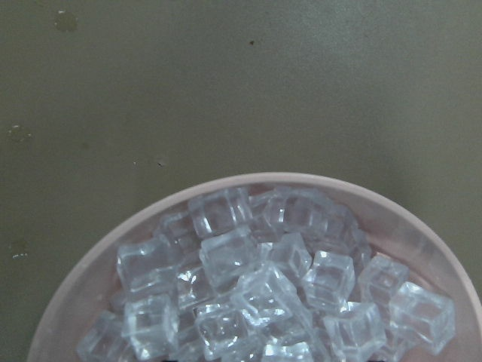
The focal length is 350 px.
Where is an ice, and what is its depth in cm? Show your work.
Pixel: (422, 314)
Edges: (409, 341), (435, 293)
Size in the image = sqrt((435 - 409)^2 + (341 - 293)^2) = 55 px
Real size ≈ 2.8 cm
Depth = focal length * real size / size in the image = 350 * 2.8 / 55 = 17.8 cm
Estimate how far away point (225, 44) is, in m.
0.22
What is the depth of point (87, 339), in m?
0.17
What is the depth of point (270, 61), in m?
0.22
